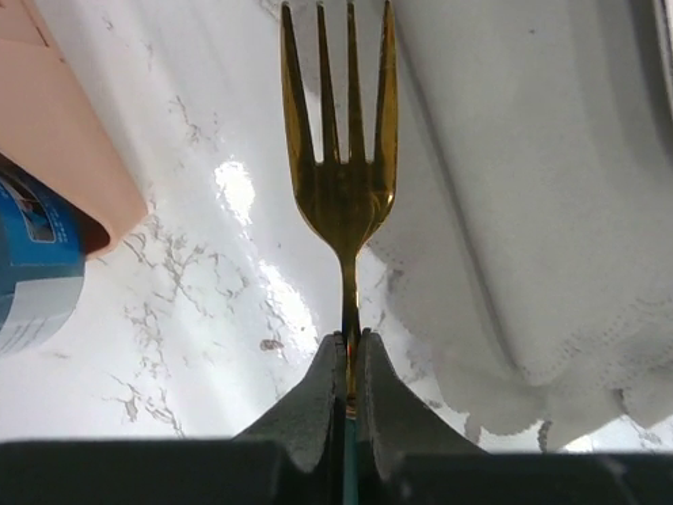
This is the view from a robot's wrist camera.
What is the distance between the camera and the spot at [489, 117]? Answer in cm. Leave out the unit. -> 21.3
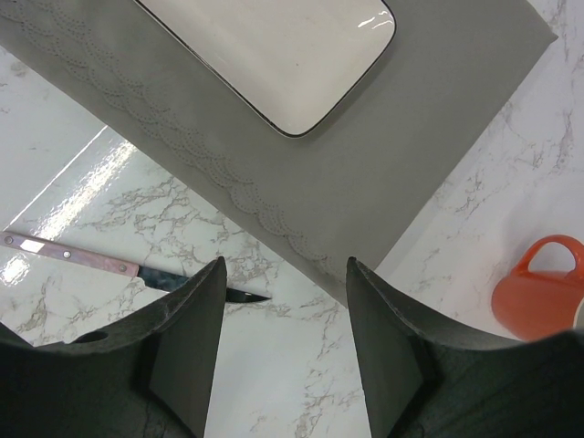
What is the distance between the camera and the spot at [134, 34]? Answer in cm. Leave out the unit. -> 30.5
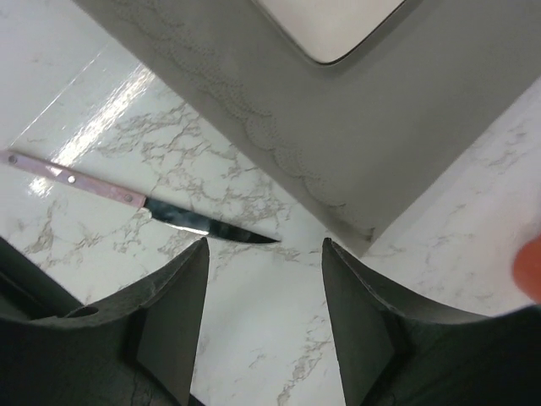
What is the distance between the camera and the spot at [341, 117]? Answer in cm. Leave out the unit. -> 27.5
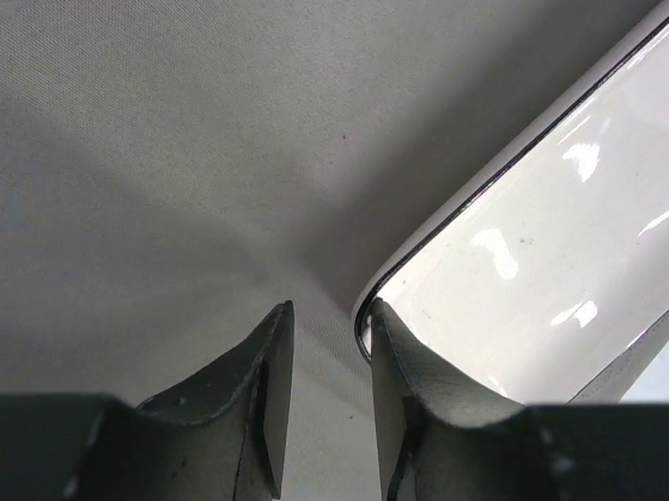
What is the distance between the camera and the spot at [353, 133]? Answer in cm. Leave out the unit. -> 15.6
